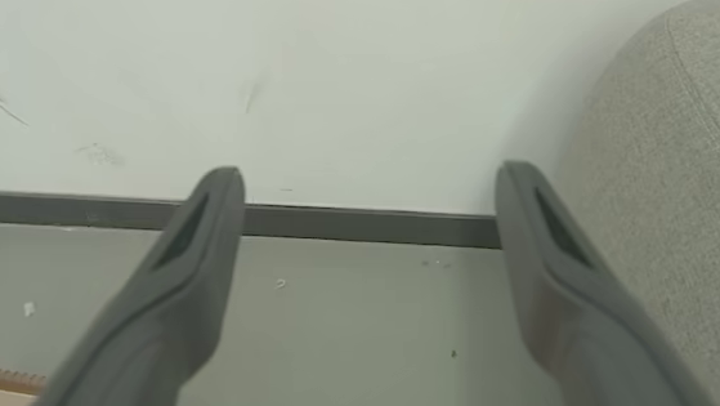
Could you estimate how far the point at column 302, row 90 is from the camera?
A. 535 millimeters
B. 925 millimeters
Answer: A
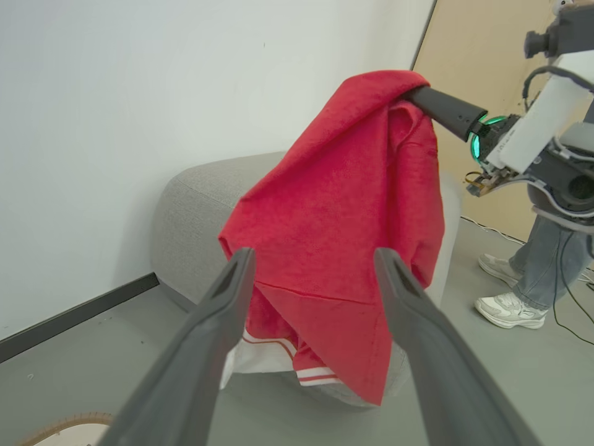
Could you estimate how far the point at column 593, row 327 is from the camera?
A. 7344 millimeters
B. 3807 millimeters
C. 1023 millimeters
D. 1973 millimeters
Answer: C
